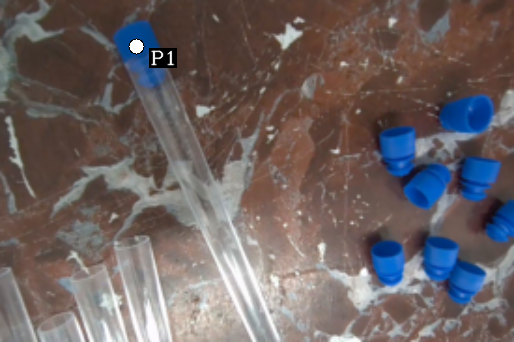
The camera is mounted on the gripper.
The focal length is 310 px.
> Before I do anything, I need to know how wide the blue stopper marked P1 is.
1.4 centimeters.
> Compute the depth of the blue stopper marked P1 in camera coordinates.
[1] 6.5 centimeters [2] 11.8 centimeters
2
